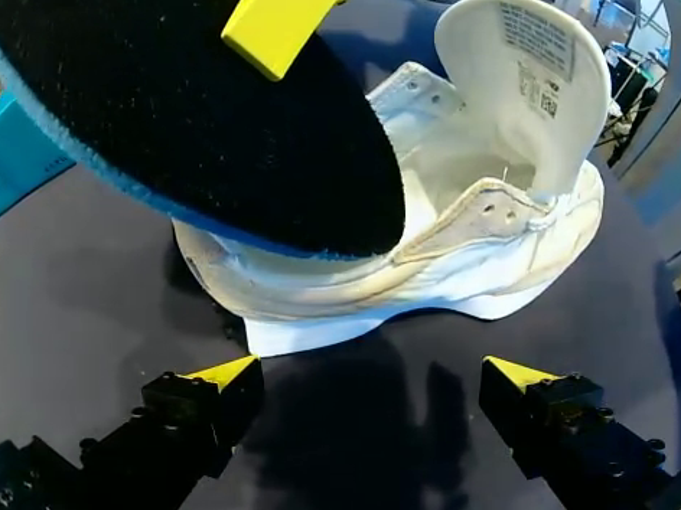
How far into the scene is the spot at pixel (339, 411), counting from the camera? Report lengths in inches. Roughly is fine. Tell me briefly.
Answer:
6 inches, roughly.
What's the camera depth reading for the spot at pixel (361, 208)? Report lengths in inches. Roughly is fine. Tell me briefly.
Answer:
Estimated at 4 inches.
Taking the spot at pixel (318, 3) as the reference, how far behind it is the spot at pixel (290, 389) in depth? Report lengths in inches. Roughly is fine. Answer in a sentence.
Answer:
The spot at pixel (290, 389) is 4 inches farther back.
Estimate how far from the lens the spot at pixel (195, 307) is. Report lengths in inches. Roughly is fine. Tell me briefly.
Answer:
About 8 inches from the camera.
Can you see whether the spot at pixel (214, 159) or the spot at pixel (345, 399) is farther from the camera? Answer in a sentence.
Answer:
The spot at pixel (345, 399) is further.
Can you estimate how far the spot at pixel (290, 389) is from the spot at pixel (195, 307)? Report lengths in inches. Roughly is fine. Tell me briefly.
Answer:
Estimated: 3 inches.
